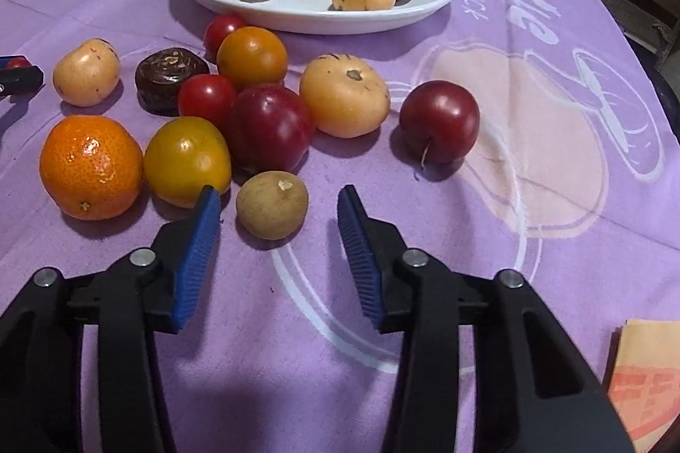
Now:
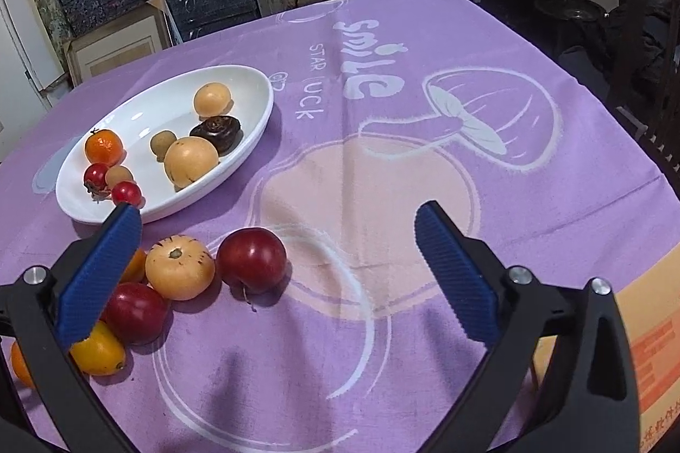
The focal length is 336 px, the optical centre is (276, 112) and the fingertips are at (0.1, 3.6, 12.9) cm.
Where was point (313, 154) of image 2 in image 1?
[481, 51]
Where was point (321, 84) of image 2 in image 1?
out of view
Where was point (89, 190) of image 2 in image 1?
out of view
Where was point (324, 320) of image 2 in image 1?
[490, 217]
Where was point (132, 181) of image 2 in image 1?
out of view
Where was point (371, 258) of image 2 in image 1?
[533, 175]
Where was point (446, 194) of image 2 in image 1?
[588, 154]
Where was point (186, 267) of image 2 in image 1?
[373, 95]
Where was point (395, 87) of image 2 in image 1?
[551, 39]
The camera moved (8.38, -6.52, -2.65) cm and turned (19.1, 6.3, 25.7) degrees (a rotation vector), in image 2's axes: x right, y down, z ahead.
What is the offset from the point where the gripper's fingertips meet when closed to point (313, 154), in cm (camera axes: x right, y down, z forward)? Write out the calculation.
Same point in image 1: (481, 51)
Lens distortion: too large to triangulate
Estimated depth ~ 27.6 cm
Right of the camera = (x - centre x) * depth / focal length = (313 - 276) * 27.6 / 336 = 3.0 cm
Down from the camera = (y - centre y) * depth / focal length = (154 - 112) * 27.6 / 336 = 3.5 cm
Offset = (right, down, depth) - fingertips = (3.0, 3.5, 27.6) - (0.1, 3.6, 12.9) = (2.9, -0.1, 14.7) cm
If I closed now, would that point be between the fingertips? no
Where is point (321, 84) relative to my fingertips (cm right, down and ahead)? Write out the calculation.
Same point in image 1: out of view, so can't triangulate
Estimated depth ~ 37.0 cm
Right of the camera = (x - centre x) * depth / focal length = (321 - 276) * 37.0 / 336 = 5.0 cm
Down from the camera = (y - centre y) * depth / focal length = (84 - 112) * 37.0 / 336 = -3.1 cm
Offset = (right, down, depth) - fingertips = (5.0, -3.1, 37.0) - (0.1, 3.6, 12.9) = (4.9, -6.7, 24.1) cm
If I closed now, would that point be between the fingertips? no
